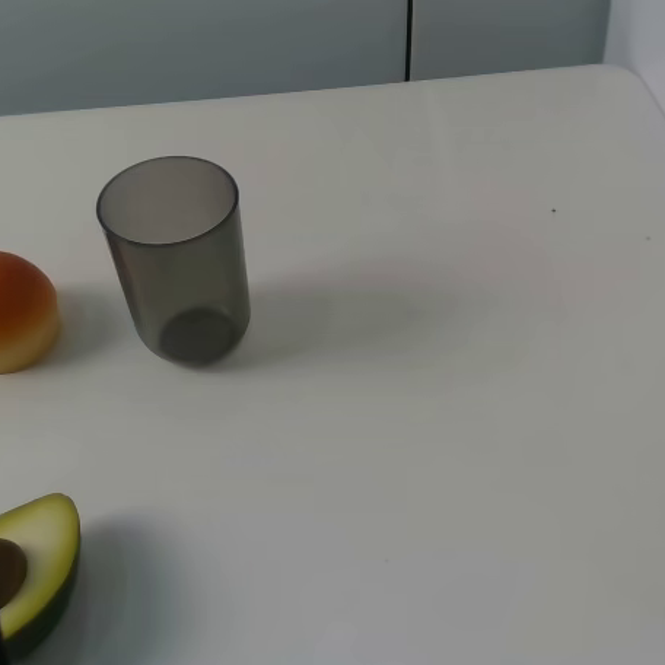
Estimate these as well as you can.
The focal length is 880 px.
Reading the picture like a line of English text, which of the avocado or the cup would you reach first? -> the avocado
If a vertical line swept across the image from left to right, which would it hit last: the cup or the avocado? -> the cup
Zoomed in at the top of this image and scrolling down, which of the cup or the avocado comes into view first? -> the cup
